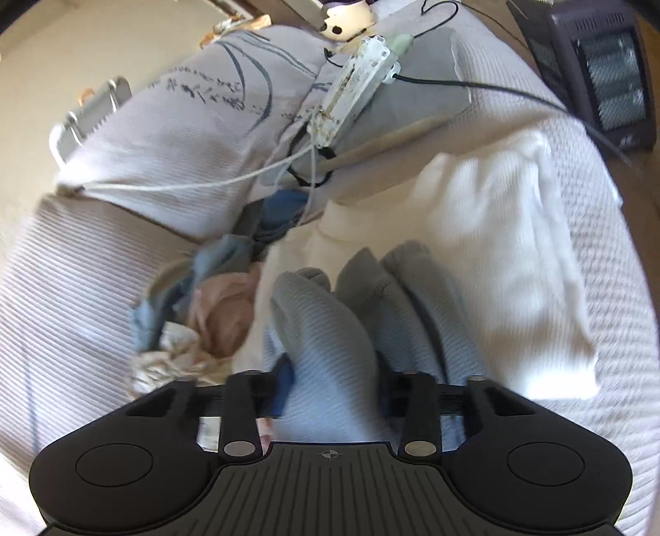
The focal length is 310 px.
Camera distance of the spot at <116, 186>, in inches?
20.5 in

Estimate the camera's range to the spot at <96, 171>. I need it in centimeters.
51.8 cm

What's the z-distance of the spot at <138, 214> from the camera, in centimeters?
53.7 cm

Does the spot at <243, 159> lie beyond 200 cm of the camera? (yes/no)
no

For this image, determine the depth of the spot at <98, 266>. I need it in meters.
0.441 m

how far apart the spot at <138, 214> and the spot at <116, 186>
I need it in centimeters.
9.3 cm

